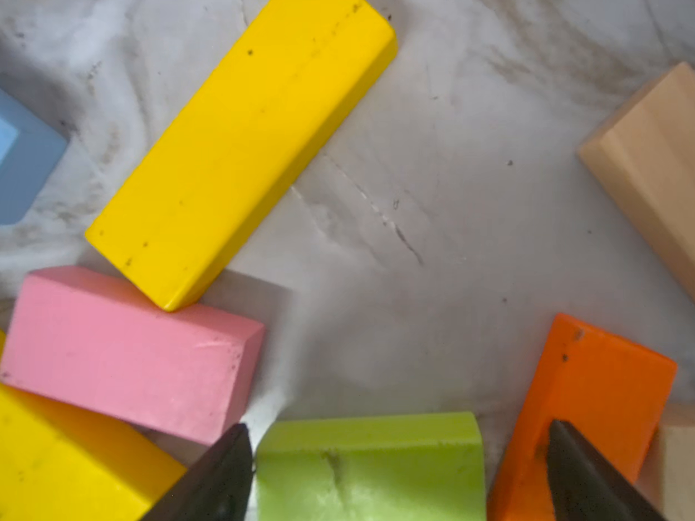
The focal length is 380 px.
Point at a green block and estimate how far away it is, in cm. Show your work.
Location: (370, 487)
Edges: (258, 496), (485, 484)
Apparent size = √((485 - 258)² + (496 - 484)²) = 227 px
Real size ≈ 6.0 cm
Distance from the camera = focal length × real size / apparent size = 380 × 6.0 / 227 = 10.0 cm
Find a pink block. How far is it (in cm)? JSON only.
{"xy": [151, 367], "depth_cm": 9.7}
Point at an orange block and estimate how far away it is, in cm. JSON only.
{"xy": [600, 383], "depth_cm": 9.7}
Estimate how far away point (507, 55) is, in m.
0.108
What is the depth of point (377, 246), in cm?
11.0
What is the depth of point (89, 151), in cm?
11.0
